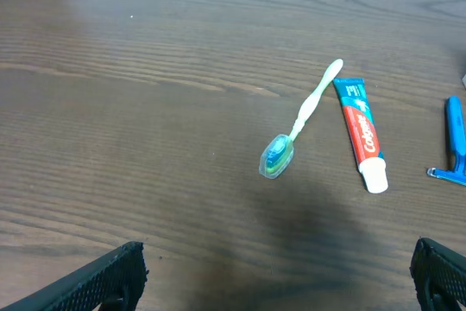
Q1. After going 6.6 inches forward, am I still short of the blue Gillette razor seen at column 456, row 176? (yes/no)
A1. no

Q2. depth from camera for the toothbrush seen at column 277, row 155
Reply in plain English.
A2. Looking through the camera, the toothbrush seen at column 277, row 155 is about 9.2 inches away.

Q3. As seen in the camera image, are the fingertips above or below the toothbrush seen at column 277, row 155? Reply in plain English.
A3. In the camera image, the fingertips are below the toothbrush seen at column 277, row 155.

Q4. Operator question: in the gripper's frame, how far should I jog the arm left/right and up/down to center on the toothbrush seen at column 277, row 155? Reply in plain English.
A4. To center the toothbrush seen at column 277, row 155 on the tool axis, the gripper moves 0.2 inches right and 1.2 inches down.

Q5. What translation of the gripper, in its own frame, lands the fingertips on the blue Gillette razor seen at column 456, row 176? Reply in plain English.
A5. Using the gripper's own axes, the move from the fingertips to the blue Gillette razor seen at column 456, row 176 is 6.1 inches right, 1.8 inches down and 5.2 inches forward.

